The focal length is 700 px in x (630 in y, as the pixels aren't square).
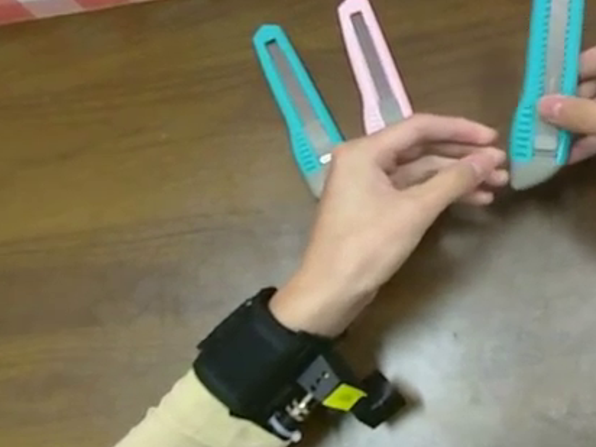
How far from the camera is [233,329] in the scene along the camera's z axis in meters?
0.36

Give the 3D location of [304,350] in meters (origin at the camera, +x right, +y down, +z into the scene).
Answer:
(0.004, 0.069, 0.350)

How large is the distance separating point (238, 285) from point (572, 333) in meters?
0.22

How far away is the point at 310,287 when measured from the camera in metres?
0.35

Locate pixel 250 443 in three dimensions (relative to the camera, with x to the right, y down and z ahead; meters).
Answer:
(-0.022, 0.123, 0.365)

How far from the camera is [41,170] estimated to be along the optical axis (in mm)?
543

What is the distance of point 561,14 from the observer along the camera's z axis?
37.0cm

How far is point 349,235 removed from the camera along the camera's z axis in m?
0.35

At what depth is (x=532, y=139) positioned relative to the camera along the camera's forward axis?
38.7cm

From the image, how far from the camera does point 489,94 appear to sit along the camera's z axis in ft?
1.54

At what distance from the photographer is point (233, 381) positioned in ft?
1.14

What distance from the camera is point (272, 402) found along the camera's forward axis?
14.39 inches

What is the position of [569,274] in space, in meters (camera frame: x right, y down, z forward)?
(0.168, 0.035, 0.416)
